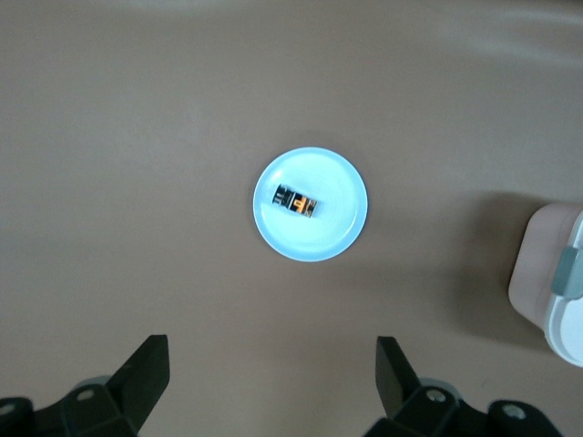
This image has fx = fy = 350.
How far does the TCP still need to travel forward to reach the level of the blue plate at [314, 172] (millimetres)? ~432 millimeters
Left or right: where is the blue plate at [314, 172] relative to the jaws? right
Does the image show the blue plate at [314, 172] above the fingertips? yes
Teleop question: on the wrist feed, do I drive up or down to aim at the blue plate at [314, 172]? up
